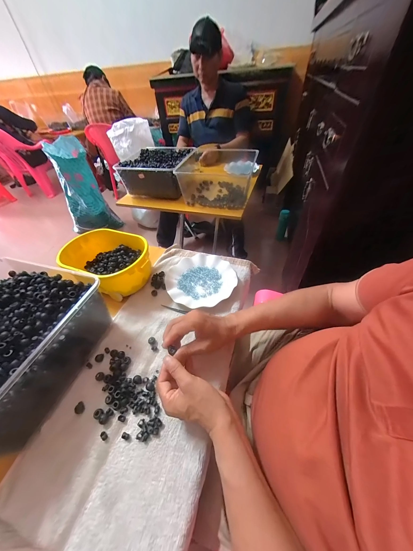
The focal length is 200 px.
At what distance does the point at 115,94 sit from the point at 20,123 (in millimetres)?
1138

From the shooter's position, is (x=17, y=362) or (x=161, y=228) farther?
(x=161, y=228)

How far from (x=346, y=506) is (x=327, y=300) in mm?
293

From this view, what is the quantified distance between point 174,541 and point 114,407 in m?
0.190

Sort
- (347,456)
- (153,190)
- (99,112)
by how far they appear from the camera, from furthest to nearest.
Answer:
1. (99,112)
2. (153,190)
3. (347,456)

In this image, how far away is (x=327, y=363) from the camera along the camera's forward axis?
276 mm

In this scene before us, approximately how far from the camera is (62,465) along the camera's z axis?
0.312 m

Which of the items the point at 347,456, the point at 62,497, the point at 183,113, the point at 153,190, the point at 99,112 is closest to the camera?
the point at 347,456

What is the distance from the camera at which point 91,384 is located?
1.272 feet

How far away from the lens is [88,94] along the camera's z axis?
155.5cm

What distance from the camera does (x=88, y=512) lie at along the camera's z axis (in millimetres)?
277

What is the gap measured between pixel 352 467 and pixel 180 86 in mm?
1928

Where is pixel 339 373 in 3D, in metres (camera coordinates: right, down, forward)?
(0.172, 0.127, 0.257)

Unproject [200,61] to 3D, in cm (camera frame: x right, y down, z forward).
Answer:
(-3.0, -110.7, 103.1)

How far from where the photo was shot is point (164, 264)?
60.2 centimetres

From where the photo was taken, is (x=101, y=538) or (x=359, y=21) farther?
(x=359, y=21)

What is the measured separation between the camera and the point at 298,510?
23.1cm

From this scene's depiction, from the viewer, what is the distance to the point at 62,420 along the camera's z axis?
1.158ft

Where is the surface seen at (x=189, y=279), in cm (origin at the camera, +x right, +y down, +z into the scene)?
(-4.8, 1.1, 54.8)

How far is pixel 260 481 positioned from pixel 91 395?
0.314m

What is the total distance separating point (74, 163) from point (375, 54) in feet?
4.666

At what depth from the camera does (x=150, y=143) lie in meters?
1.271

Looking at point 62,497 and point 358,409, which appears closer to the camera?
point 358,409
